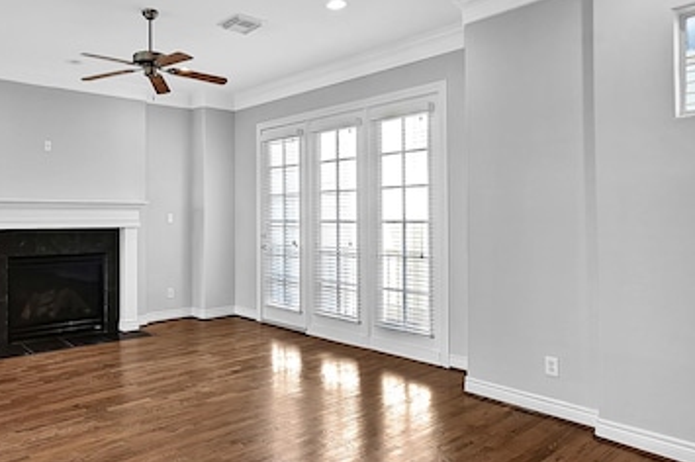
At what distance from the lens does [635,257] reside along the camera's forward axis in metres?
3.57

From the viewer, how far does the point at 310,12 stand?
14.5 feet

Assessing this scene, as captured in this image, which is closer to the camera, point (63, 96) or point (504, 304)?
point (504, 304)

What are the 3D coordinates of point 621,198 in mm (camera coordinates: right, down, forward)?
(1519, -189, 3619)

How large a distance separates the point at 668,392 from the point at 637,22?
2.04 metres

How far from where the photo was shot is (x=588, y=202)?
3.88 m

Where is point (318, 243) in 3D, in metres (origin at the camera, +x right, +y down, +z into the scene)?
(-0.36, 0.14, 6.25)

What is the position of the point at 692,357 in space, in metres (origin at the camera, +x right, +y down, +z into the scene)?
(1.75, 0.66, 3.40)

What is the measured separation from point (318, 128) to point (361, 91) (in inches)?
25.9

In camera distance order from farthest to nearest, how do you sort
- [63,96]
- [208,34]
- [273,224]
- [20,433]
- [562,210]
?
[273,224] > [63,96] > [208,34] > [562,210] > [20,433]

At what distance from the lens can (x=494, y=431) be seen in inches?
146

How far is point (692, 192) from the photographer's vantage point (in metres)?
3.38

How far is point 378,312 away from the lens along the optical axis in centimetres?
566

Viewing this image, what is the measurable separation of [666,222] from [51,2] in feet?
13.6

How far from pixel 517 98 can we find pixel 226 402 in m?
2.91

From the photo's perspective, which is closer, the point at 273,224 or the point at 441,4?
the point at 441,4

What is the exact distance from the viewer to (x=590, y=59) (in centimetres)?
383

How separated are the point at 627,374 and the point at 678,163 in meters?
1.21

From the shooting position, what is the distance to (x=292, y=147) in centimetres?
650

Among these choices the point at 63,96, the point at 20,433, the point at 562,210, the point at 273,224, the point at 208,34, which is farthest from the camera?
the point at 273,224

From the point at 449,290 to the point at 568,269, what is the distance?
1324 mm

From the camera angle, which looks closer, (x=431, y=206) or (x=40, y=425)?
(x=40, y=425)

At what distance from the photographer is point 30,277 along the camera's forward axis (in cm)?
542
